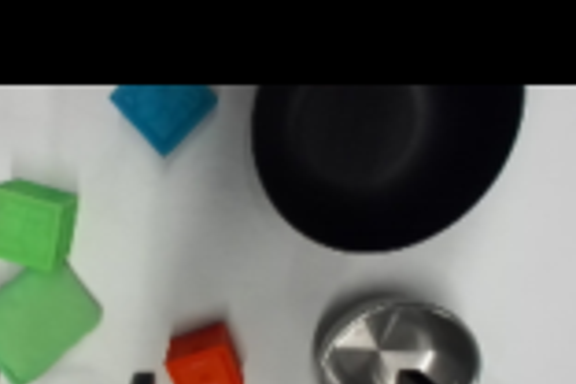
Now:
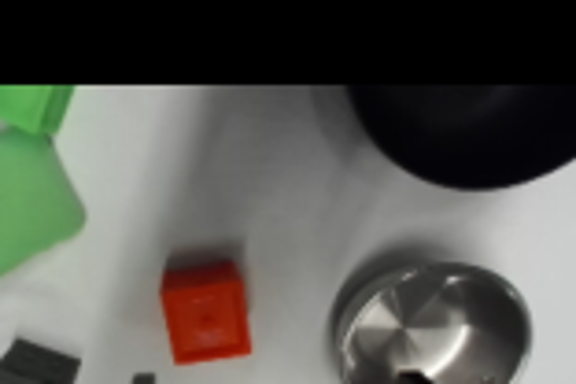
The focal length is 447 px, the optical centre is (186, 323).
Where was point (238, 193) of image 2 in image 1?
[215, 271]
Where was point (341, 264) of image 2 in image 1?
[312, 309]
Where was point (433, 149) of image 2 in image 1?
[362, 213]
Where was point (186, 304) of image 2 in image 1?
[187, 369]
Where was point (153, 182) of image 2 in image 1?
[147, 276]
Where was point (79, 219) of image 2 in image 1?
[97, 314]
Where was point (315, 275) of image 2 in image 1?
[292, 321]
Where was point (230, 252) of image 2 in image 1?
[220, 316]
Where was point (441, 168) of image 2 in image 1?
[366, 232]
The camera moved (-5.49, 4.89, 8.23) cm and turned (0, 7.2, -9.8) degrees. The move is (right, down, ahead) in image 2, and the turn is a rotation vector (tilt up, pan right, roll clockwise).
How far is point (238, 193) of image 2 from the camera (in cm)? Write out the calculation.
Match in image 1: (215, 271)
Lens distortion: small
Without the rotation = (215, 271) rotated by (0, -7.2, 9.8) degrees = (167, 272)
Parallax in y = 272 − 193 = 79 px
Pixels from centre = 272 − 323 = -51 px
Depth = (focal length × move down − pixels from centre × move ahead) ÷ parallax = (447 × 4.89 − (-51) × 8.23) ÷ 79 = (2185.83 − (-419.73)) ÷ 79 = 2605.56 ÷ 79 = 33.0 cm
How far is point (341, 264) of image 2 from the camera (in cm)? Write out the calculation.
Match in image 1: (312, 309)
Lens distortion: small
Without the rotation = (312, 309) rotated by (0, -7.2, 9.8) degrees = (254, 326)
Parallax in x = 254 − 341 = -87 px
Pixels from centre = 254 − 186 = 68 px
Depth = (focal length × move right − pixels from centre × move ahead) ÷ parallax = (447 × (-5.49) − 68 × 8.23) ÷ (-87) = (-2454.03 − 559.64) ÷ (-87) = -3013.67 ÷ (-87) = 34.6 cm
